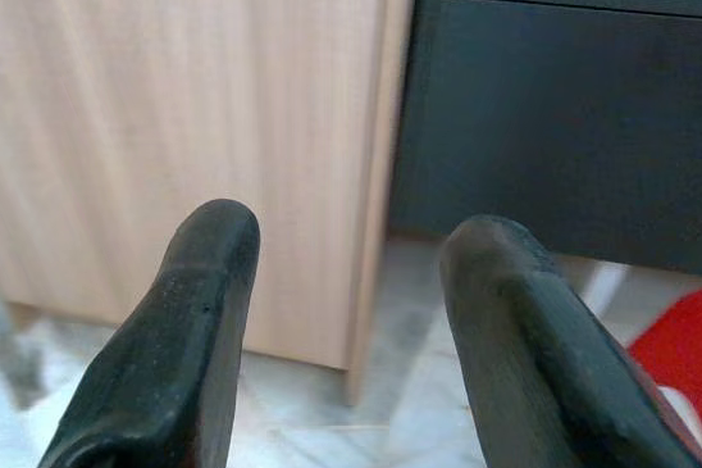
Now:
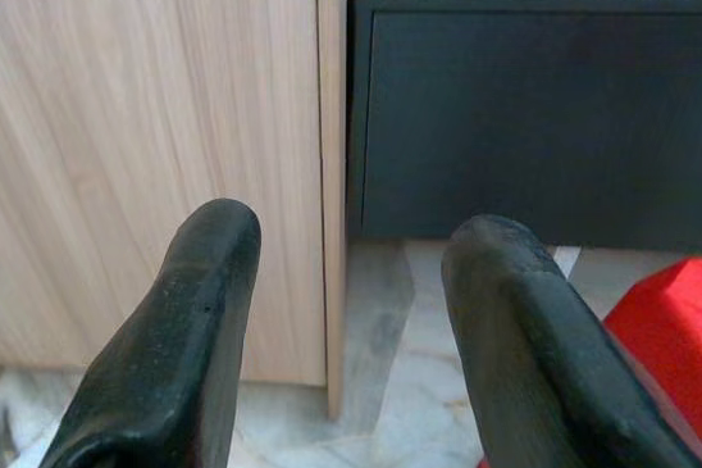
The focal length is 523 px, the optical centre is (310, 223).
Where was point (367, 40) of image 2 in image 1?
[431, 23]
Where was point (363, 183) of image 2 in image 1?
[409, 172]
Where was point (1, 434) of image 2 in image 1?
[31, 373]
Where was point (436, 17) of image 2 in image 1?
[505, 5]
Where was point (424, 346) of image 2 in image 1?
[450, 348]
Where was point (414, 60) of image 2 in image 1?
[477, 49]
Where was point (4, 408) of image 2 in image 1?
[36, 350]
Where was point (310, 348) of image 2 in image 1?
[337, 329]
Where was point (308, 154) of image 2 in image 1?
[359, 128]
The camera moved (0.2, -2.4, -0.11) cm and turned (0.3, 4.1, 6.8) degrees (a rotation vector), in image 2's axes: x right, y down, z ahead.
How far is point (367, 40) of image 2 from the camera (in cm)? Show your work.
Same point in image 1: (431, 23)
Lens distortion: small
Without the rotation = (431, 23) rotated by (-0.3, -4.1, -6.8) degrees = (368, 18)
Shift in y = 18 - 40 = -22 px
Pixels from centre = 18 - 223 = -205 px
Depth = (focal length * move down - pixels from centre * move ahead) / shift = (523 * (-2.4) - (-205) * (-0.11)) / (-22) = (-1255.2 - 22.55) / (-22) = -1277.75 / (-22) = 58.1 cm
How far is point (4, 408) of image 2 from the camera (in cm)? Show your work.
Same point in image 1: (36, 350)
Lens distortion: small
Without the rotation = (36, 350) rotated by (-0.3, -4.1, -6.8) degrees = (4, 393)
Shift in y = 393 - 408 = -15 px
Pixels from centre = 393 - 223 = 170 px
Depth = (focal length * move down - pixels from centre * move ahead) / shift = (523 * (-2.4) - 170 * (-0.11)) / (-15) = (-1255.2 - (-18.7)) / (-15) = -1236.5 / (-15) = 82.4 cm
